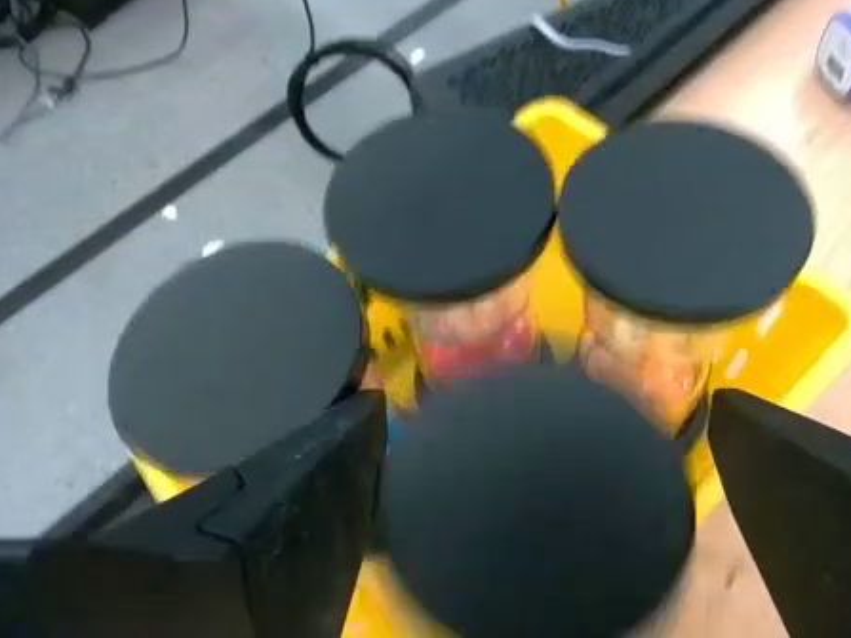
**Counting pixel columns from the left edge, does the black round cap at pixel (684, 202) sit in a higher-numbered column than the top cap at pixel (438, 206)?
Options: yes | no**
yes

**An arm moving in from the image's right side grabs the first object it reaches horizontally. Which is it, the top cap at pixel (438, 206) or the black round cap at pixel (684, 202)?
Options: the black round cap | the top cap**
the black round cap

